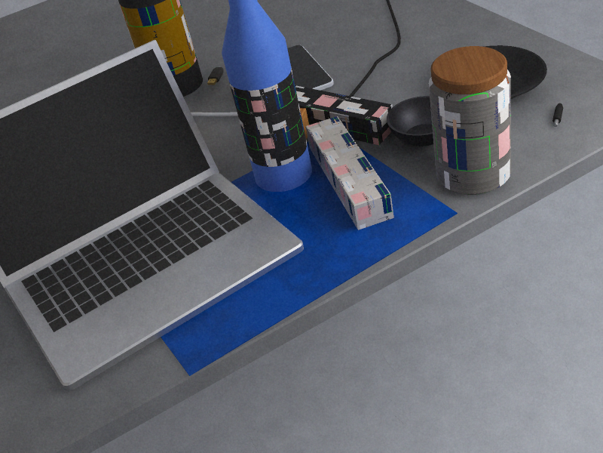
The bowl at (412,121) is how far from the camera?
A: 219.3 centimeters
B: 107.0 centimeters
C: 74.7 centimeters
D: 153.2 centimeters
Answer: B
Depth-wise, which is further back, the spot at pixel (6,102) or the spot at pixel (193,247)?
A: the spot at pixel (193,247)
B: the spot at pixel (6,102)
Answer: B
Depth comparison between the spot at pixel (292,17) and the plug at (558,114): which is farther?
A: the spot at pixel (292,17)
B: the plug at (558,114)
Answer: A
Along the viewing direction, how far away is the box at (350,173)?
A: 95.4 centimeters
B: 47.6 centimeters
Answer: A
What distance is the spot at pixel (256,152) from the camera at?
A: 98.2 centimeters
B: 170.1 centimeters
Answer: A
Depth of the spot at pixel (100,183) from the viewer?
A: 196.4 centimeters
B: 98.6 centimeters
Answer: B
